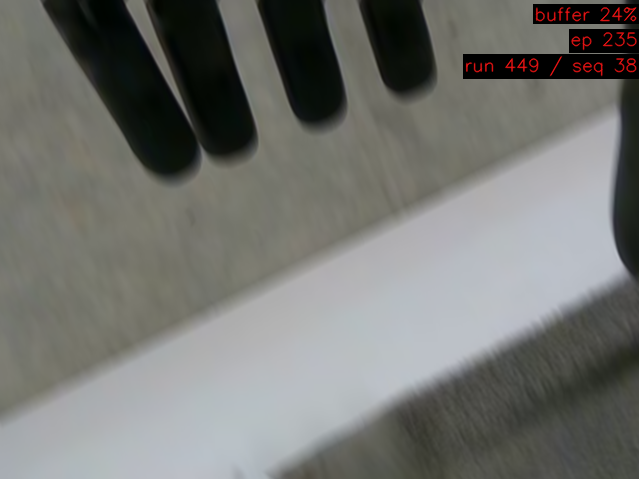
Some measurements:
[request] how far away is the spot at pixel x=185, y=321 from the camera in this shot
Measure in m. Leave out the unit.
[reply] 0.645
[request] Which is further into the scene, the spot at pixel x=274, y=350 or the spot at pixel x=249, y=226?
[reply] spot at pixel x=249, y=226
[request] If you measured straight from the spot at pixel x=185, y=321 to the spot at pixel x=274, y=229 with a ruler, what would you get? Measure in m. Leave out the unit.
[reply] 0.131
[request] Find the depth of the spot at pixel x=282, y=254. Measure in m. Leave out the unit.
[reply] 0.659
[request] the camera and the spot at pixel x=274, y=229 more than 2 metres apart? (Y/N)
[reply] N.
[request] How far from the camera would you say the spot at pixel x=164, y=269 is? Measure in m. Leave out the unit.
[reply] 0.633
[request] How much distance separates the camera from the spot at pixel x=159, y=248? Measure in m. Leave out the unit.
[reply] 0.629
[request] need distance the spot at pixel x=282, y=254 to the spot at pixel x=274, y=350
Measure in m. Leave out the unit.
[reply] 0.201
